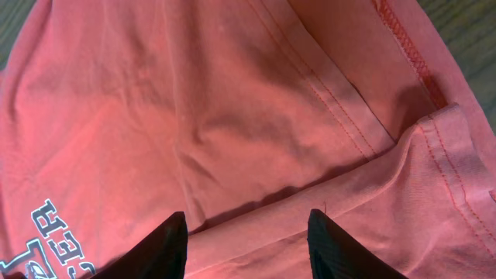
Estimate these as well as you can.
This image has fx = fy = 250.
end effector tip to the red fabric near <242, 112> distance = 98 mm
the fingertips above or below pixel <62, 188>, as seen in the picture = below
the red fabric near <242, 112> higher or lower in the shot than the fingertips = higher
